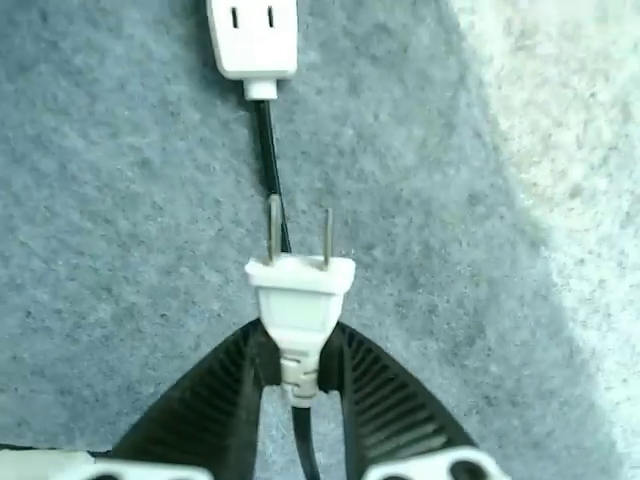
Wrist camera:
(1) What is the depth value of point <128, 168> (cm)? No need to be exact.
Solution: 18 centimeters
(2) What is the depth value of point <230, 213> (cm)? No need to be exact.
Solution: 19 centimeters
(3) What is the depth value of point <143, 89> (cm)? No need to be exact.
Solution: 17 centimeters
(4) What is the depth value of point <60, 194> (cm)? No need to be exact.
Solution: 18 centimeters
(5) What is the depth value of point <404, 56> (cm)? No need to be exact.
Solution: 18 centimeters
